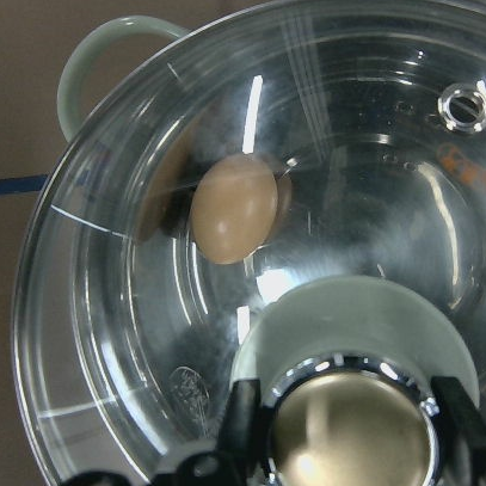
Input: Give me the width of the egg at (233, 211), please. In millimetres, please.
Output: Somewhere near 44 mm.
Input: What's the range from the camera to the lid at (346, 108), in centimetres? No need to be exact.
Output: The depth is 26 cm.
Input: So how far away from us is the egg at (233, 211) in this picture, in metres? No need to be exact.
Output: Roughly 0.27 m from the viewpoint.
